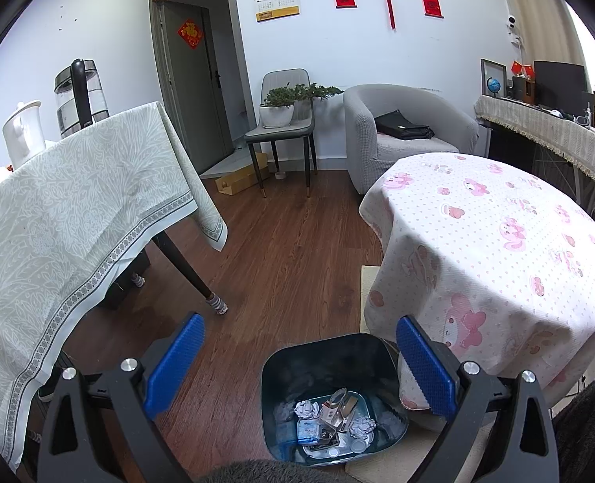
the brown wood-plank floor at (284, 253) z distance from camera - 42 inches
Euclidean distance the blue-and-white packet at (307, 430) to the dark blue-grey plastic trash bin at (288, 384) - 6 inches
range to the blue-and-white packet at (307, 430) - 18 inches
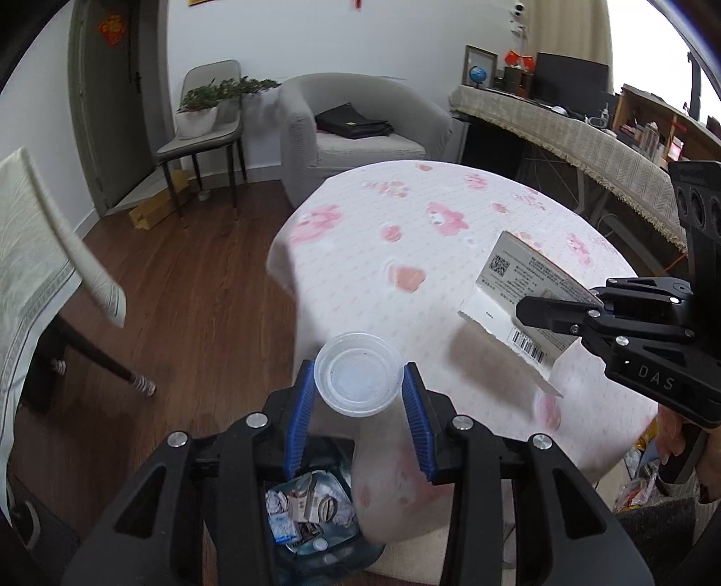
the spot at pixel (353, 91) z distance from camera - 46 inches
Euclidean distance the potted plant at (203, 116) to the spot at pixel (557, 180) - 74 inches
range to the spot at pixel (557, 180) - 46 inches
